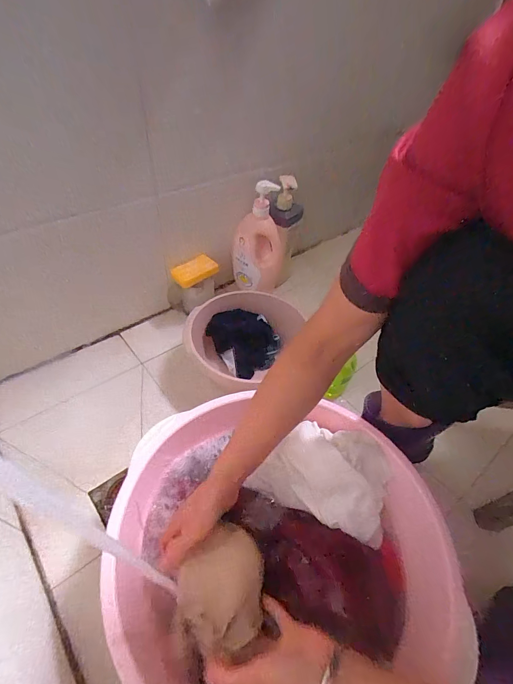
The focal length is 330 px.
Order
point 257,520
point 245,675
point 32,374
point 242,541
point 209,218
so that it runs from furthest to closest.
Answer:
point 209,218
point 32,374
point 257,520
point 242,541
point 245,675

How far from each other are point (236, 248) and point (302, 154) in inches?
10.24

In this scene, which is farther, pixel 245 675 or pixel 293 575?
pixel 293 575

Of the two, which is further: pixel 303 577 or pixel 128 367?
pixel 128 367

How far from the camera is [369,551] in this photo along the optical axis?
0.428 meters

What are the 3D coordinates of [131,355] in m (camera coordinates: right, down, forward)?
(-0.283, 0.032, 0.735)

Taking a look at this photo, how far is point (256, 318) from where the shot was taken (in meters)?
0.746

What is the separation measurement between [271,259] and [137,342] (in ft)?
1.261

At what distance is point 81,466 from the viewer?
0.565 m

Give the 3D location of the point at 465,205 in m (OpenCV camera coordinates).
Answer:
(0.147, -0.094, 0.245)

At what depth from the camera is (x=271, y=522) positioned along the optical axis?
0.438 m

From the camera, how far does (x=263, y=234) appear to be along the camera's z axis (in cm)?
77.8

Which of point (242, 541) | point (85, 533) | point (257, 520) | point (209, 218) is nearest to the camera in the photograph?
point (242, 541)

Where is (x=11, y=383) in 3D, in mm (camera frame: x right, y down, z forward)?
(-490, 85, 638)

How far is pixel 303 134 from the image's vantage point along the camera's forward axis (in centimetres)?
75.3

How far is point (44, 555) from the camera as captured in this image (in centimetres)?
45.8

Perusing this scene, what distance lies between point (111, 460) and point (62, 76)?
1.784 feet

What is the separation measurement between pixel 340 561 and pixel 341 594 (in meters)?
0.036

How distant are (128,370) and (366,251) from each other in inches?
22.84

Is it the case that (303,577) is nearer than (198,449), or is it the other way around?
(303,577)

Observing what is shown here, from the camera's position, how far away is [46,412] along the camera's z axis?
2.008ft

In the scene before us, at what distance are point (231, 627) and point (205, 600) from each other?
37 millimetres

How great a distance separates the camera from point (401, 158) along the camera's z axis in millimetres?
248
